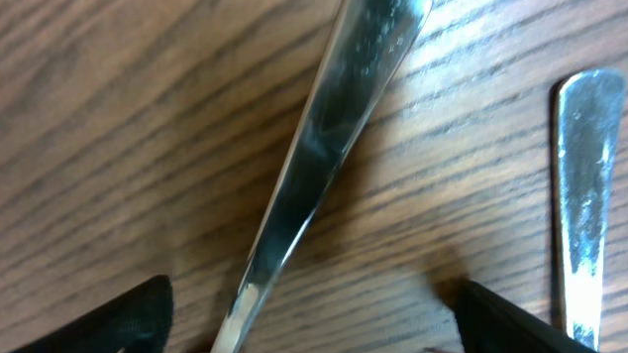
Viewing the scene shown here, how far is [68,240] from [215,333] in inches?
2.25

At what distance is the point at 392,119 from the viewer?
0.081 meters

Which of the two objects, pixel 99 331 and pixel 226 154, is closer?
pixel 99 331

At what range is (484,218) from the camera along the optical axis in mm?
86

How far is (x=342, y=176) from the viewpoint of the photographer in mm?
87

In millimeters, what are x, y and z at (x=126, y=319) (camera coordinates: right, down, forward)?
(-42, 32, 72)

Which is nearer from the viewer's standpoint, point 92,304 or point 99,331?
point 99,331

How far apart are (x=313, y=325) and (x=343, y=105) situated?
71 millimetres

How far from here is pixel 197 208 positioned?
0.095m

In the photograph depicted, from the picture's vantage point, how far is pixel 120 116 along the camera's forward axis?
8.9cm

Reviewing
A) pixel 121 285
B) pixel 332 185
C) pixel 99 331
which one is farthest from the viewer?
pixel 121 285

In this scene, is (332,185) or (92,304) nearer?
(332,185)

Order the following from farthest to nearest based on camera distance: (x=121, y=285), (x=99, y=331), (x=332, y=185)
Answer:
(x=121, y=285), (x=332, y=185), (x=99, y=331)

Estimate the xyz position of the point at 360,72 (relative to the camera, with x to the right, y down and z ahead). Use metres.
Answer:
(0.011, -0.025, 0.077)

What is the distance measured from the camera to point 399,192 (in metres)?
0.087

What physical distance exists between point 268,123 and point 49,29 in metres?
0.061

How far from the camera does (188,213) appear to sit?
0.315ft

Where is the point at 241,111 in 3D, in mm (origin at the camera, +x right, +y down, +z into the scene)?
(-19, -17, 84)

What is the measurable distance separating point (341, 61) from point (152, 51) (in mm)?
48

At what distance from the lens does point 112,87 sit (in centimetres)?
8.6

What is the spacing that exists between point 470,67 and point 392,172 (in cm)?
3.1

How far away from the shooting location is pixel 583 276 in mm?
88
